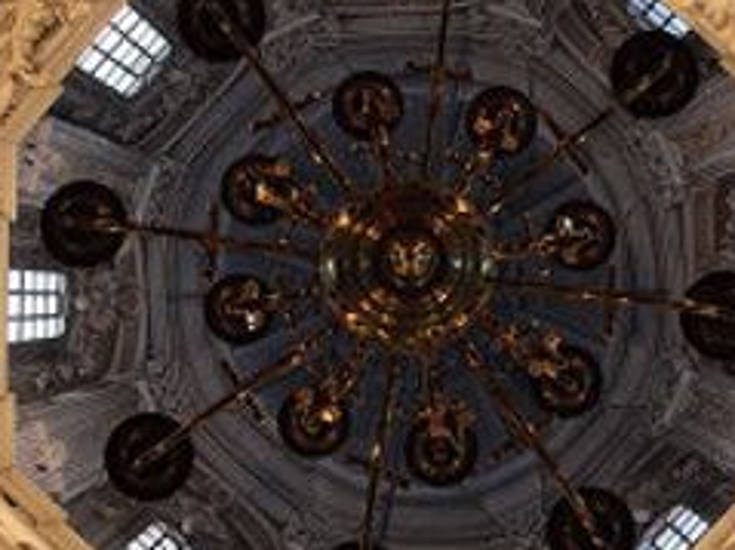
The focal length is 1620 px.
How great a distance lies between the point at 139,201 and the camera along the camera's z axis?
1760cm

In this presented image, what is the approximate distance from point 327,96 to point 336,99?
5.35m

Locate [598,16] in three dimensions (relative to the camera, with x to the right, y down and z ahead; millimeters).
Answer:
(2406, -2693, 16828)

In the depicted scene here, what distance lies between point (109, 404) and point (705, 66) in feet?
23.7

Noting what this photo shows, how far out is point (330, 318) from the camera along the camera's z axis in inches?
454

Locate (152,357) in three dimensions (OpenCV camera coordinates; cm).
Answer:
(-241, 93, 1814)

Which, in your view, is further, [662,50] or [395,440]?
[395,440]

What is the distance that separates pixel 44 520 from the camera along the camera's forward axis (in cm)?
1042

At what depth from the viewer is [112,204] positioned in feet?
34.9

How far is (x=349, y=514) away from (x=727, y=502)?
14.8 ft

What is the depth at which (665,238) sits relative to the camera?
17484mm

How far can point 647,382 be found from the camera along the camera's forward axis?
18052mm

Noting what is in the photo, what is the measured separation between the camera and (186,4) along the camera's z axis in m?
10.5

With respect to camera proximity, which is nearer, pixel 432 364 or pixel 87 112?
pixel 432 364

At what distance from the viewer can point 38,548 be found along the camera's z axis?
10.3 m

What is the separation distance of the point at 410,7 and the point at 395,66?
72 cm

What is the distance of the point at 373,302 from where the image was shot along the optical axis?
10.7 metres

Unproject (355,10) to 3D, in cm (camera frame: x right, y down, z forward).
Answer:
(-13, -289, 1770)

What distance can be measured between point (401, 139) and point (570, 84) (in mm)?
2429

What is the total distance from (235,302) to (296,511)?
7979mm

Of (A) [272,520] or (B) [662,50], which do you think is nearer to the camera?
(B) [662,50]
